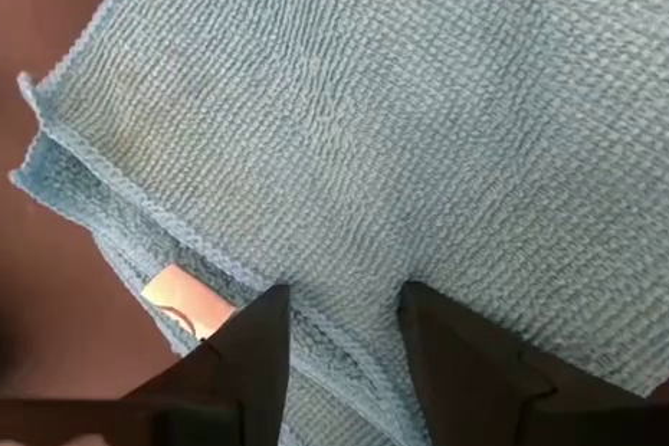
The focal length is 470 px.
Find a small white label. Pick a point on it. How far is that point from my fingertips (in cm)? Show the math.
Where the fingertips would meet: at (347, 300), depth ~ 10.9 cm
Small white label: at (186, 299), depth ~ 12.0 cm
Forward = object depth - fingertip depth = 12.0 - 10.9 = 1.1 cm
Right of the fingertips ~ -4.0 cm
Down from the fingertips ~ 0.2 cm
Total distance = sqrt(forward**2 + right**2 + down**2) = sqrt(1.1**2 + (-4.0)**2 + 0.2**2) = 4.2 cm
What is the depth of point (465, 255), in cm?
9.7
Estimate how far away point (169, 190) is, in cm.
12.0
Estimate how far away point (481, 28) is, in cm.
9.0
